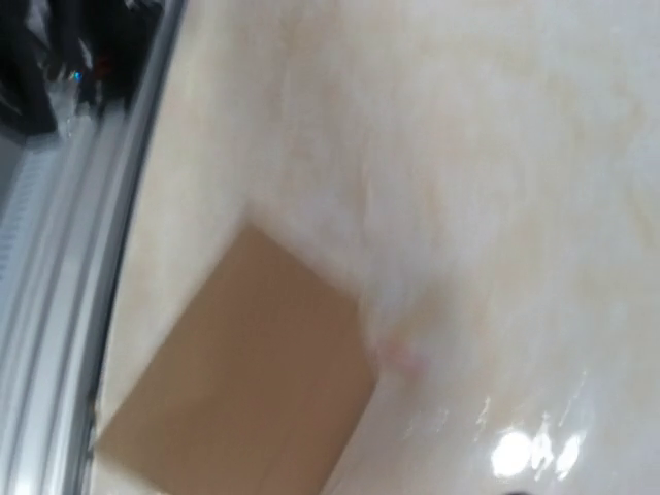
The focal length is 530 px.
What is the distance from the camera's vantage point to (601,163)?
0.363 metres

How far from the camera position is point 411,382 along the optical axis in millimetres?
304

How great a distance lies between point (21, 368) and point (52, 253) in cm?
10.5

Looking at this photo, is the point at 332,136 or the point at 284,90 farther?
the point at 284,90

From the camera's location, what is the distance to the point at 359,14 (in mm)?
525

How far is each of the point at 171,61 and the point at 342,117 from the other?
231 mm

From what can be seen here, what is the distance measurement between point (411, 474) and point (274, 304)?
0.138m

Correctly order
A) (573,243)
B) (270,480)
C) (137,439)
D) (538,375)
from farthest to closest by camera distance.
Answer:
(573,243) → (538,375) → (270,480) → (137,439)

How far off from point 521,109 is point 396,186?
0.128m

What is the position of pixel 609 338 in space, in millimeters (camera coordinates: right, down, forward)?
(172, 55, 292)

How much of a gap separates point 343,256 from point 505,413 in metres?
0.149

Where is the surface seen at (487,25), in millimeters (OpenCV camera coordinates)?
(158, -217, 477)

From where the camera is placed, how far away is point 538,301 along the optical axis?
0.315 meters

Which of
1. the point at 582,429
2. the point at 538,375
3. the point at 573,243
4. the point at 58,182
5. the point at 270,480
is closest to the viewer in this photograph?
the point at 270,480

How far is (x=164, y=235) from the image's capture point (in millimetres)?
404

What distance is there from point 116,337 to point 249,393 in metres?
0.196

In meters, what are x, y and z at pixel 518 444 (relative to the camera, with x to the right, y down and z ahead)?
(0.107, 0.109, 0.272)

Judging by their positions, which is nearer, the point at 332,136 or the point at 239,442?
the point at 239,442

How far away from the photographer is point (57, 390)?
34.5 cm

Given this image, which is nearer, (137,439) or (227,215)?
(137,439)

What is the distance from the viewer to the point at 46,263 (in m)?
0.413

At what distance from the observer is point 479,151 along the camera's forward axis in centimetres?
39.1

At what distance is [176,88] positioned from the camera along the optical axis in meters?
0.513
